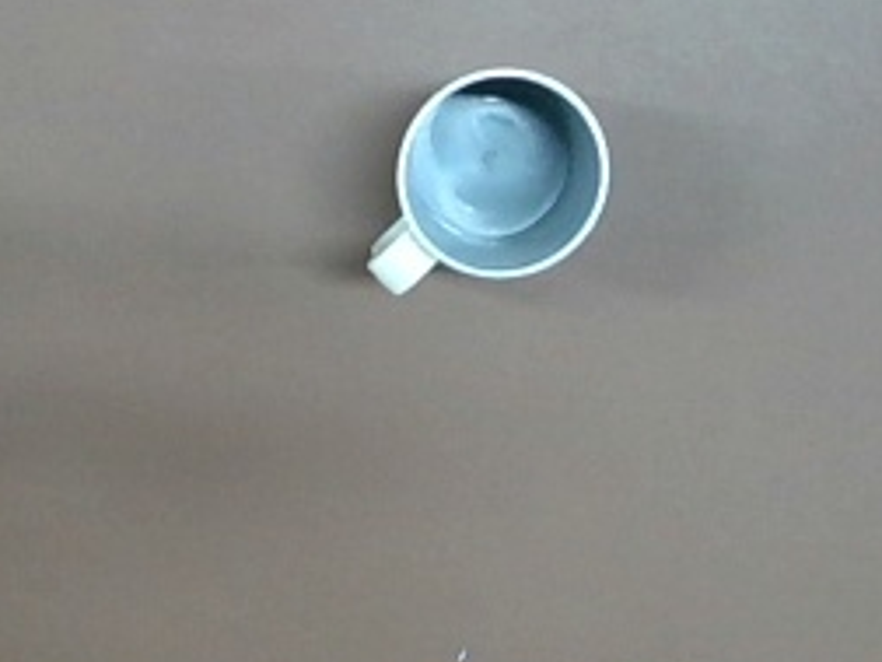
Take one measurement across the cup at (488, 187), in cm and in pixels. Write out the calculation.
Real size ≈ 9.3 cm
Opposite edges: (488, 71), (488, 278)
Size in pixels = 278 - 71 = 207 px
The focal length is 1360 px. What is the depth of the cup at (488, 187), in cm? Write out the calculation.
Distance from the camera = focal length · real size / size in pixels = 1360 · 9.3 / 207 = 61.1 cm
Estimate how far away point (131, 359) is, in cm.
65.1
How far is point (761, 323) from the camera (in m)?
0.624
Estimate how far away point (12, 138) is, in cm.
64.5
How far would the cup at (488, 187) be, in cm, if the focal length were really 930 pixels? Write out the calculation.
Distance from the camera = focal length · real size / size in pixels = 930 · 9.3 / 207 = 41.8 cm
